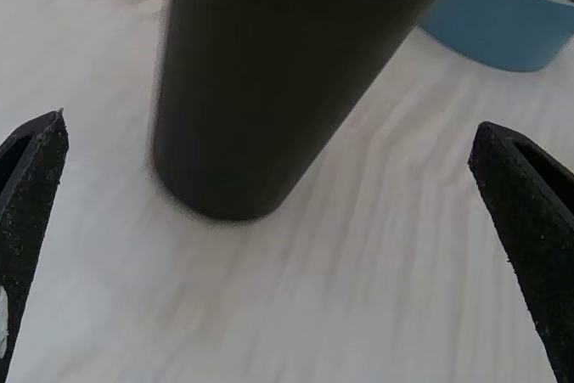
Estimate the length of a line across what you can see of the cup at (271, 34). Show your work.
Actual size ~ 7.1 cm
Endpoints: (166, 19), (394, 52)
Size in the image = sqrt((394 - 166)**2 + (52 - 19)**2) = 230 px
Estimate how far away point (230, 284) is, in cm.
20.4
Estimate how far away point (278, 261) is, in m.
0.22
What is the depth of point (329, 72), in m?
0.17
